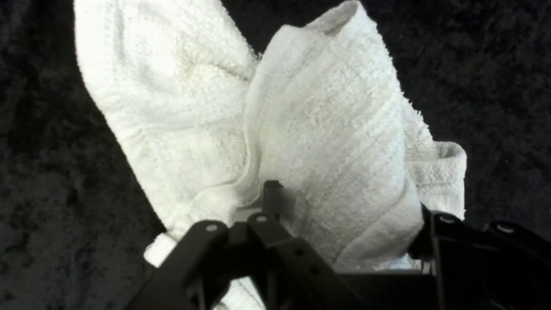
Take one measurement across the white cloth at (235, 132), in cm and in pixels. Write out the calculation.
Actual size ≈ 15.1 cm
Edge pixels: (113, 132), (430, 134)
Size in pixels = √((430 - 113)² + (134 - 132)²) = 317 px
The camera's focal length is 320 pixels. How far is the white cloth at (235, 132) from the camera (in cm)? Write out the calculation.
Distance from the camera = focal length · actual size / size in pixels = 320 · 15.1 / 317 = 15.2 cm
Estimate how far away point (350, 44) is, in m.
0.128
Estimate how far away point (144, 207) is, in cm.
18.5
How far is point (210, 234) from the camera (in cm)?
11.1
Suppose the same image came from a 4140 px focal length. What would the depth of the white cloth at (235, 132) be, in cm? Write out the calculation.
Distance from the camera = focal length · actual size / size in pixels = 4140 · 15.1 / 317 = 197.2 cm
